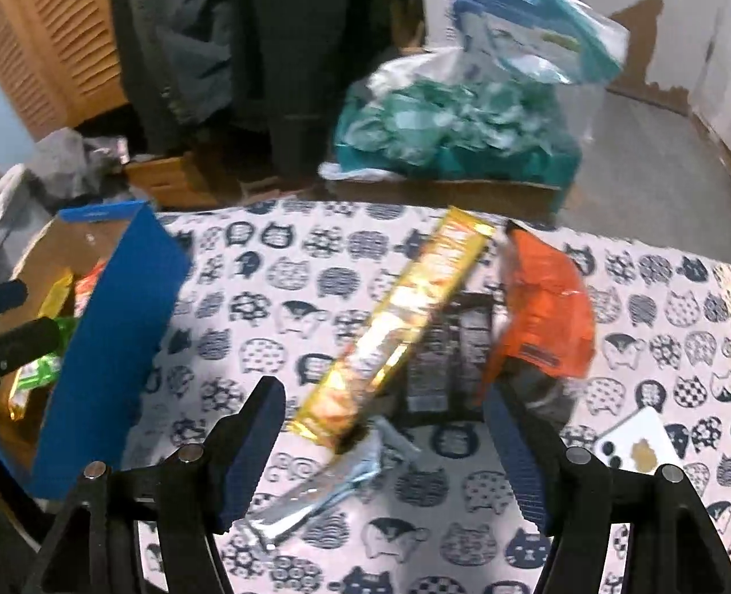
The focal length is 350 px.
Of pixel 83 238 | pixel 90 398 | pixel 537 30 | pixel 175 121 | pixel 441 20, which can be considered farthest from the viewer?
pixel 175 121

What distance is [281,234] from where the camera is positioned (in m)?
0.367

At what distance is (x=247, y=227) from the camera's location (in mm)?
379

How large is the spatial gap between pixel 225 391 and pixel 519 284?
26.3 centimetres

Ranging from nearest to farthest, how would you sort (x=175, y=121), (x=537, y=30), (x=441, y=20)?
(x=537, y=30)
(x=441, y=20)
(x=175, y=121)

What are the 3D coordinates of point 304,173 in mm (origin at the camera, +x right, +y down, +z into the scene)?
(-91, -183, 498)

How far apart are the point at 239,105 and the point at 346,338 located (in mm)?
511

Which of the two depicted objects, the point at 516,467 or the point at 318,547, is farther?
the point at 318,547

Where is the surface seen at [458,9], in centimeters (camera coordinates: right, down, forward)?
(10.8, -35.1, 31.3)

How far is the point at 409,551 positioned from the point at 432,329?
0.181 metres

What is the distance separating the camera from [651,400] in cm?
23.3

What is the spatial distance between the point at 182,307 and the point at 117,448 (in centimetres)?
17.5

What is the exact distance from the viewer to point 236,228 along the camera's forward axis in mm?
380

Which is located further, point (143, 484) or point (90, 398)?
point (90, 398)

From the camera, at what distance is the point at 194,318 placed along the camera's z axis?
0.342 metres

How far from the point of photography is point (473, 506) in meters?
0.229

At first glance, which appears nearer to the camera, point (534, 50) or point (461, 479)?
point (461, 479)

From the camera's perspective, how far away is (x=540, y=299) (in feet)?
0.745

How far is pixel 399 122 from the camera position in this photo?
379 mm

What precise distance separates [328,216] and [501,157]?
0.226m

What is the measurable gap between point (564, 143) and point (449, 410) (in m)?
0.363

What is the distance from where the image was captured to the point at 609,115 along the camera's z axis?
0.999m

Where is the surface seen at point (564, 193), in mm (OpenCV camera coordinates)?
(303, -160, 462)
